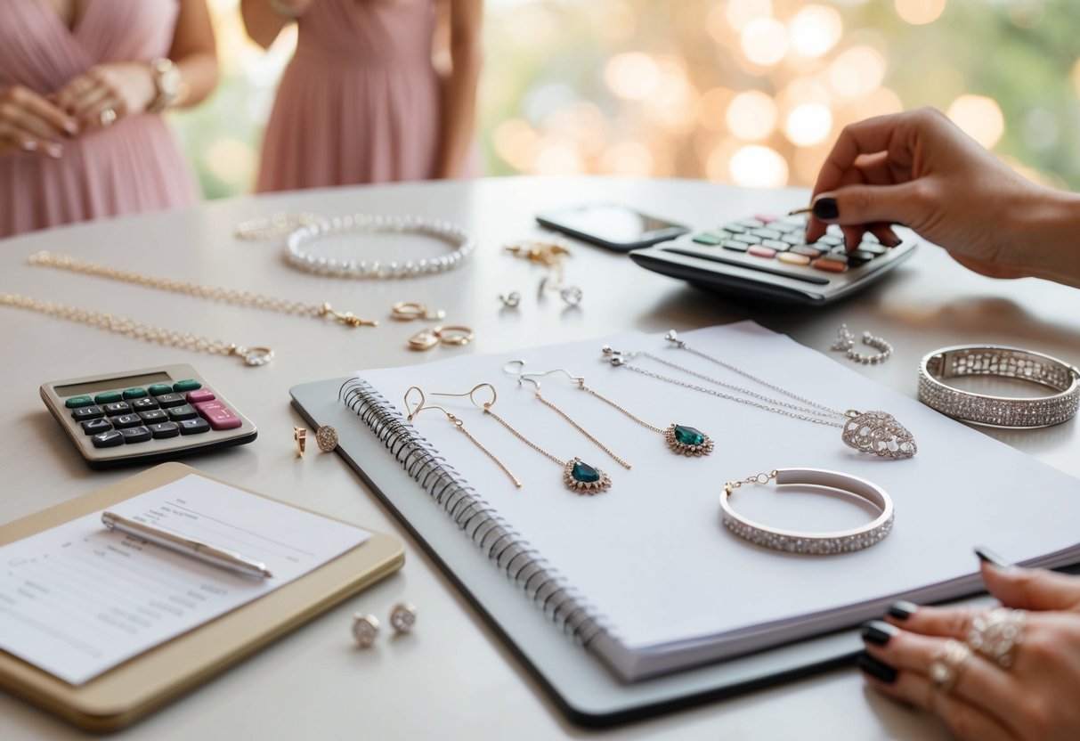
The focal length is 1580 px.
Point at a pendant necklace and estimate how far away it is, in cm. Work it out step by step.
Location: (850, 420)
Edge pixels: (604, 346), (917, 446)
Apparent size = √((917 − 604)² + (446 − 346)²) = 329 px
True size ≈ 14.4 cm
Depth = focal length × true size / apparent size = 1580 × 14.4 / 329 = 69.2 cm
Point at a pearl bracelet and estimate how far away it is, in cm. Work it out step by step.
Location: (377, 227)
Edge pixels: (287, 248), (475, 244)
Apparent size = √((475 − 287)² + (248 − 244)²) = 188 px
True size ≈ 11.9 cm
Depth = focal length × true size / apparent size = 1580 × 11.9 / 188 = 100.0 cm
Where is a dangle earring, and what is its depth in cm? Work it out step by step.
Location: (670, 433)
Edge pixels: (507, 364), (711, 451)
Apparent size = √((711 − 507)² + (451 − 364)²) = 222 px
True size ≈ 9.8 cm
Depth = focal length × true size / apparent size = 1580 × 9.8 / 222 = 69.7 cm
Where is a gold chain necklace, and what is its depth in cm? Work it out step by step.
Location: (198, 289)
Edge pixels: (32, 257), (376, 322)
Apparent size = √((376 − 32)² + (322 − 257)²) = 350 px
True size ≈ 20.2 cm
Depth = focal length × true size / apparent size = 1580 × 20.2 / 350 = 91.2 cm
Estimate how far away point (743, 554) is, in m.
0.622
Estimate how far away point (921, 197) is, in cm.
86.4
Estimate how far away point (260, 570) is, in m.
0.608
